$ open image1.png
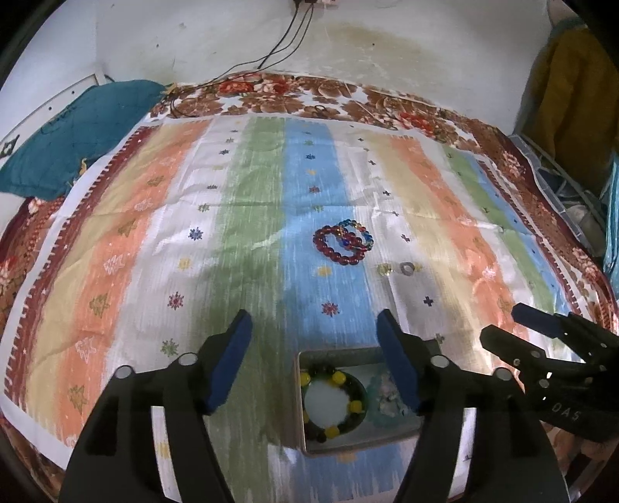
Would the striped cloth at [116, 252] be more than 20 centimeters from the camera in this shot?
Yes
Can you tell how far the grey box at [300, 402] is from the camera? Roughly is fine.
Roughly 16 centimeters
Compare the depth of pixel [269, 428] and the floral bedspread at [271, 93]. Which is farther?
The floral bedspread at [271, 93]
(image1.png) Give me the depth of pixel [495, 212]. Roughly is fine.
Roughly 51 centimeters
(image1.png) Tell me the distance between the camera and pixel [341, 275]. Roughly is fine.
Roughly 32 centimeters
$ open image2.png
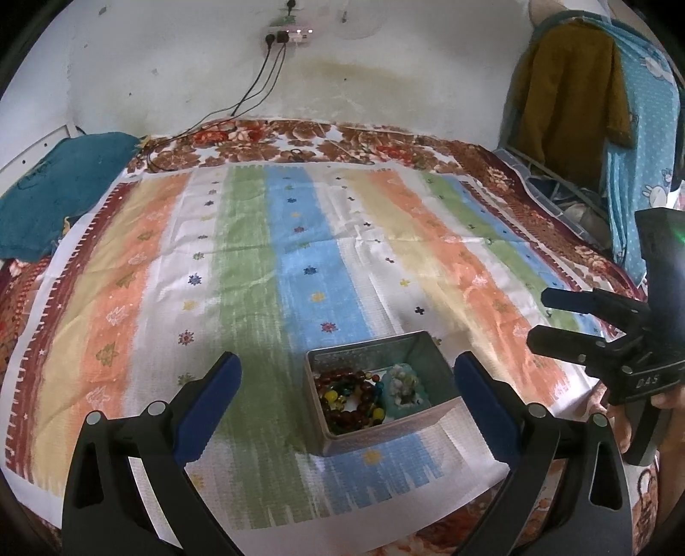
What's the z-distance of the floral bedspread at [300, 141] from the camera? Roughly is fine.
Roughly 84 centimeters
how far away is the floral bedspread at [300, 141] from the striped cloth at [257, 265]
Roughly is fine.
Roughly 65 centimeters
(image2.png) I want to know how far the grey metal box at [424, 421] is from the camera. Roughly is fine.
Roughly 23 centimeters
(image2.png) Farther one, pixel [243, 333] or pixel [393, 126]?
Pixel [393, 126]
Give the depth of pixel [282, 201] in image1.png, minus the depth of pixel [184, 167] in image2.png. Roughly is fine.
-25 centimeters
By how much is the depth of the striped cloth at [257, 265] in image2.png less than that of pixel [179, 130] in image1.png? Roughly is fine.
11 centimeters
